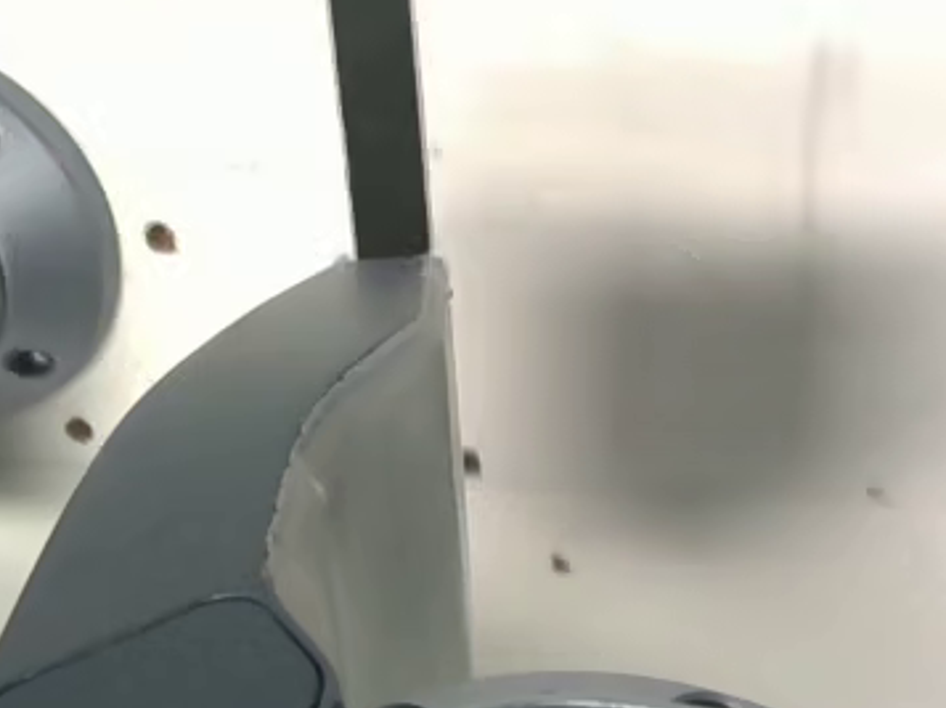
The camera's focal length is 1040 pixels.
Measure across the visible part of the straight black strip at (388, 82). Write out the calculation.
True size ≈ 1.9 cm
Endpoints: (341, 87), (417, 80)
Size in pixels = √((417 - 341)² + (87 - 80)²) = 76 px
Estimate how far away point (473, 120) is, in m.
0.25
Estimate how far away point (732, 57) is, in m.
0.23
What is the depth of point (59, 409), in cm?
30.2
